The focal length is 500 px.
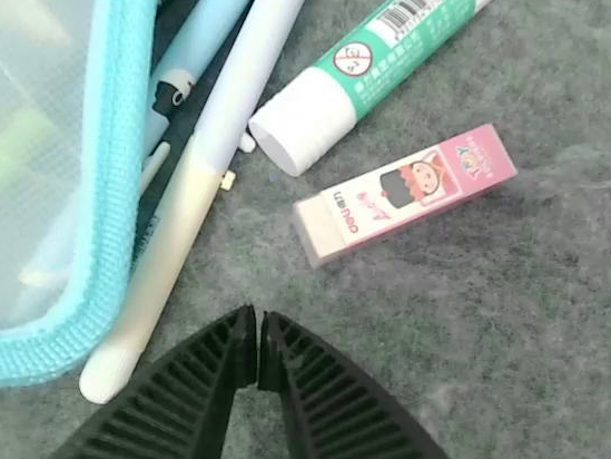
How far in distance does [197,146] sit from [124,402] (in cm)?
6.7

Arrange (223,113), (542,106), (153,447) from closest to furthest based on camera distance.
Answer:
(153,447) → (223,113) → (542,106)

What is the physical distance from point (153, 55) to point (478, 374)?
0.126 metres

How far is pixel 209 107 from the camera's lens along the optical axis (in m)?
0.133

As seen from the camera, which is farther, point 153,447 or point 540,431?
point 540,431

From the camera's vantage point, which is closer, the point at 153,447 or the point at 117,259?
the point at 153,447

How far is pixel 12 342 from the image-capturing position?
0.106 m

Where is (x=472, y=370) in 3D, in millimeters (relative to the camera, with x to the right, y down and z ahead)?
(46, 39, 139)

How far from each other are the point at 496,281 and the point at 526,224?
1.9cm

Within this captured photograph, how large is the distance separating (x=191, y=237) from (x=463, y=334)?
7.9 cm

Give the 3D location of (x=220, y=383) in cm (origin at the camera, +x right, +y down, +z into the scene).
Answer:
(-1.7, 3.1, 10.1)

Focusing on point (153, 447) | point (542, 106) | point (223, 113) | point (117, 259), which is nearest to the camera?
point (153, 447)

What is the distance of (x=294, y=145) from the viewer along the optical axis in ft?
0.420

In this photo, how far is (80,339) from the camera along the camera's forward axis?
0.360 feet

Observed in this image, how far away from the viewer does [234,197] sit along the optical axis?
0.138 metres

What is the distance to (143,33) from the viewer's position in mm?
113

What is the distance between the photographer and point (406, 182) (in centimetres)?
12.9

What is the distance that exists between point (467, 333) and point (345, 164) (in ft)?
0.192

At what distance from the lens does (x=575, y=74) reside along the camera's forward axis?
0.156m

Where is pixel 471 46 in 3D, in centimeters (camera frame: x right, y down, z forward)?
(4.9, -5.5, 15.3)

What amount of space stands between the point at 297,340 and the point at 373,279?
37mm

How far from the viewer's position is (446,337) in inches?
5.48
